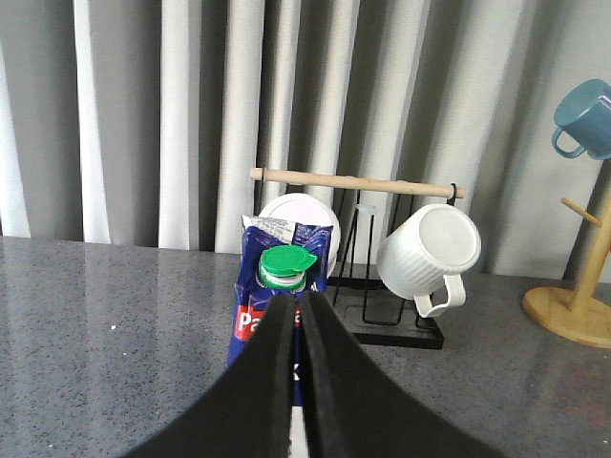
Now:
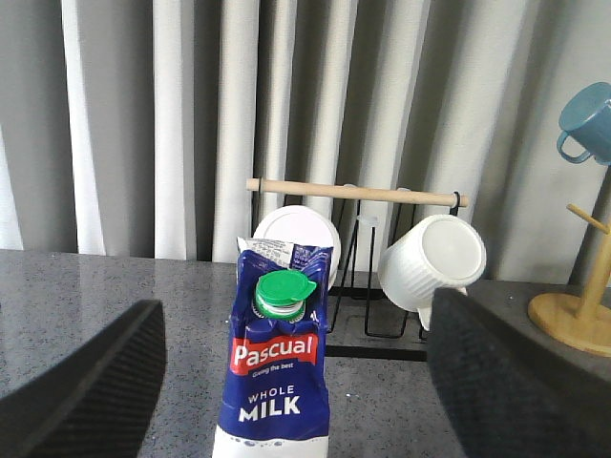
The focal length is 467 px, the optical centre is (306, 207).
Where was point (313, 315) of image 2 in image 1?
[313, 286]
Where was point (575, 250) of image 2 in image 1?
[569, 245]
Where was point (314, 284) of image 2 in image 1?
[315, 257]
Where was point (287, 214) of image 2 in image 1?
[289, 201]
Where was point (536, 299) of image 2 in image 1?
[530, 292]
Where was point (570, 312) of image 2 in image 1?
[563, 305]
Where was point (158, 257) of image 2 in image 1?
[161, 246]
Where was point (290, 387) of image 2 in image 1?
hidden
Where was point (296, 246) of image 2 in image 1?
[298, 225]
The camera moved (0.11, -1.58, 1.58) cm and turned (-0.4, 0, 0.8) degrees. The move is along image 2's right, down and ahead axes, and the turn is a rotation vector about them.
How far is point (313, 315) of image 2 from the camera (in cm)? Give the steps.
Match in image 1: (313, 286)
Lens distortion: small
With the camera's turn undone = (313, 286) rotated by (0.4, 0, -0.8) degrees = (314, 283)
Shift in y = 283 - 315 = -32 px
Pixels from centre = 283 - 207 = 76 px
Depth = (focal length · move down - pixels from centre · move ahead) / shift = (467 · (-1.58) - 76 · 1.58) / (-32) = (-737.86 - 120.08) / (-32) = -857.94 / (-32) = 26.8 cm
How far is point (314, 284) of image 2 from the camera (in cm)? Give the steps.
Match in image 1: (315, 257)
Lens distortion: small
With the camera's turn undone = (315, 257) rotated by (0.4, 0, -0.8) degrees = (316, 254)
Shift in y = 254 - 284 = -30 px
Pixels from centre = 254 - 207 = 47 px
Depth = (focal length · move down - pixels from centre · move ahead) / shift = (467 · (-1.58) - 47 · 1.58) / (-30) = (-737.86 - 74.26) / (-30) = -812.12 / (-30) = 27.1 cm
